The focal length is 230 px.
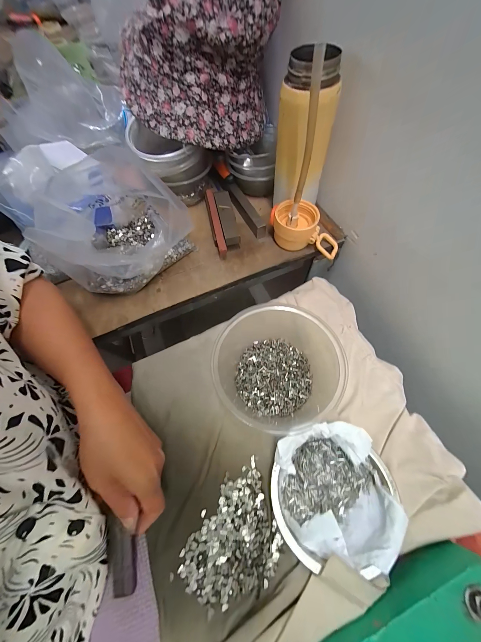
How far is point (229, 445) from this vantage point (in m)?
0.274

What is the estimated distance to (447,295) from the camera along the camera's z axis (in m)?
0.281

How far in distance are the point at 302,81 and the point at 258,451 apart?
40.5cm

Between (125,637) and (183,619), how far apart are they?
0.056m

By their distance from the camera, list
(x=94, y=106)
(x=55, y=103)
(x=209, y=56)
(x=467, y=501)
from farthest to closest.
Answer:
(x=94, y=106) → (x=55, y=103) → (x=209, y=56) → (x=467, y=501)

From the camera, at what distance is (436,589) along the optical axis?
186 mm

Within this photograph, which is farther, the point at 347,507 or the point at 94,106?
the point at 94,106

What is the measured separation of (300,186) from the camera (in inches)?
12.09

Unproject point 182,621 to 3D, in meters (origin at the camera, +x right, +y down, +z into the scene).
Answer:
(-0.054, 0.277, 0.215)

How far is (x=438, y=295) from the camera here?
0.287 meters

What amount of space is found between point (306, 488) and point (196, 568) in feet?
0.434

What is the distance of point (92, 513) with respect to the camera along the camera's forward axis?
0.673 ft

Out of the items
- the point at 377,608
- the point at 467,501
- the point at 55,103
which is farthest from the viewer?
the point at 55,103

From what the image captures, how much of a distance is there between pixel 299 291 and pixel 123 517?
348 mm

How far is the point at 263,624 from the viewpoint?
0.649ft

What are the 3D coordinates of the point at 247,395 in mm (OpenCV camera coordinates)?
(10, 98, 306)

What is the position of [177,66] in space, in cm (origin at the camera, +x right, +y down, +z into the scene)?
(-8.1, -32.5, 29.9)

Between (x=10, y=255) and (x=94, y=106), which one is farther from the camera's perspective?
(x=94, y=106)

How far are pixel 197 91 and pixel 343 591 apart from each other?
22.22 inches

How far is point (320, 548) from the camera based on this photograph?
0.229m

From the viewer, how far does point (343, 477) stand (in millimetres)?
259

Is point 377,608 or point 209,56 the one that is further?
point 209,56

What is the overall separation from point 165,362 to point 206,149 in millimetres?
319
